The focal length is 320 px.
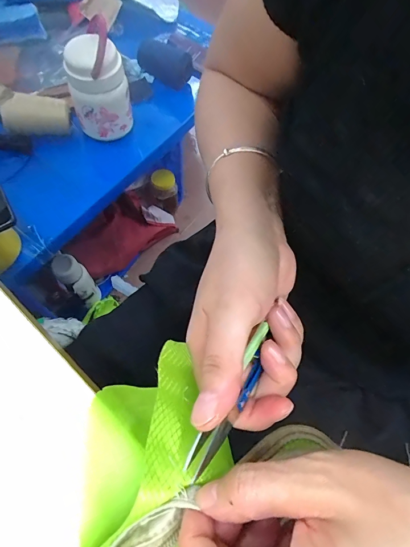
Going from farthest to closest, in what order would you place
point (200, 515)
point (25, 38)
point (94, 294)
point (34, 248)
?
point (94, 294)
point (25, 38)
point (34, 248)
point (200, 515)

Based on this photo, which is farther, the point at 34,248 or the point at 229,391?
the point at 34,248

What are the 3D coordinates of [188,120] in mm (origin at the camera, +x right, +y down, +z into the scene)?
(-34, -309, 654)

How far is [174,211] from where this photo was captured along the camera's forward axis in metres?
1.049

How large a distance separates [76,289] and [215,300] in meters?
0.713

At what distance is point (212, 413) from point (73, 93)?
0.568 meters

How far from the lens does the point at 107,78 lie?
1.647ft

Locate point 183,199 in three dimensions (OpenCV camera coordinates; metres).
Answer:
(-0.072, -0.242, 1.056)

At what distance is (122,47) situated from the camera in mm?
688

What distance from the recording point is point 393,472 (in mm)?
135

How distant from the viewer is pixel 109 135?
0.581m

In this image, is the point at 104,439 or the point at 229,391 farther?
the point at 104,439

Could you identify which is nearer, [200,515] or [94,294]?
[200,515]

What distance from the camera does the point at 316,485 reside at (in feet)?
0.427

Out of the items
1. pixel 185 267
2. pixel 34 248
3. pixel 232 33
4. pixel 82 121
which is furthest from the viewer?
pixel 82 121

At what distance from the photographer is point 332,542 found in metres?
0.114

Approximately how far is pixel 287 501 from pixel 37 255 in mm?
468

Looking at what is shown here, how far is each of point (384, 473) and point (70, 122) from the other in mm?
663

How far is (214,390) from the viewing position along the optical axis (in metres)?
0.156

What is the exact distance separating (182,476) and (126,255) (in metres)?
0.846

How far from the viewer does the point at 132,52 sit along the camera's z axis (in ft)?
2.264

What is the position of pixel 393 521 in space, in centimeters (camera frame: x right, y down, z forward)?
(6.8, 8.9, 11.7)

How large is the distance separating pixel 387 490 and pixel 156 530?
0.104 metres
